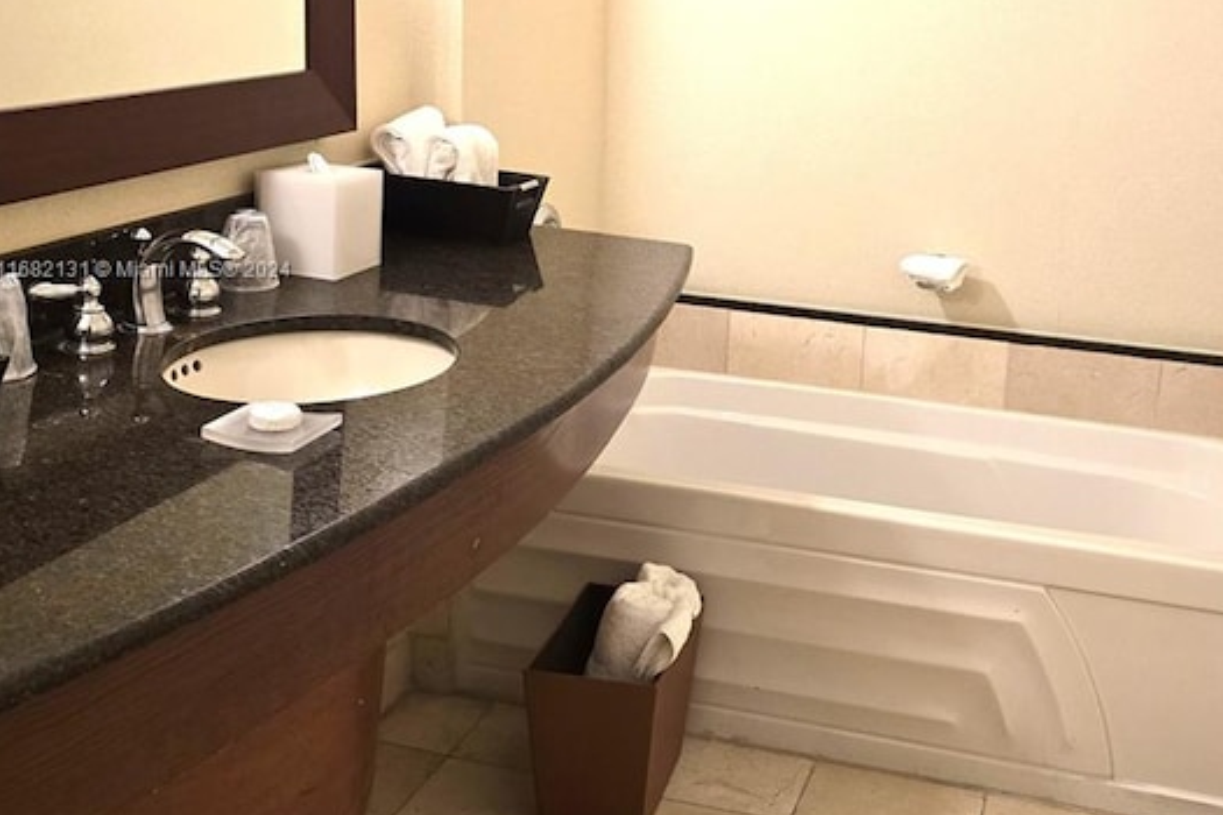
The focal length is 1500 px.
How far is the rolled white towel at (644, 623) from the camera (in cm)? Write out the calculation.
Opposite edges: (669, 566), (615, 681)
True span ≈ 20.3 cm
Apparent span = √((669 - 615)² + (681 - 566)²) = 127 px
Depth = focal length × true span / apparent span = 1500 × 20.3 / 127 = 239.8 cm
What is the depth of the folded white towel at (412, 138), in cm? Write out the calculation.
Opposite edges: (371, 138), (445, 138)
True span ≈ 11.6 cm
Apparent span = 445 - 371 = 74 px
Depth = focal length × true span / apparent span = 1500 × 11.6 / 74 = 235.1 cm
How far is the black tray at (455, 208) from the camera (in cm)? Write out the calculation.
Opposite edges: (382, 207), (542, 207)
True span ≈ 24.5 cm
Apparent span = 542 - 382 = 160 px
Depth = focal length × true span / apparent span = 1500 × 24.5 / 160 = 229.7 cm
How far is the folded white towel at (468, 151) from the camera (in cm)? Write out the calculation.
Opposite edges: (428, 163), (499, 163)
True span ≈ 11.4 cm
Apparent span = 499 - 428 = 71 px
Depth = focal length × true span / apparent span = 1500 × 11.4 / 71 = 240.8 cm
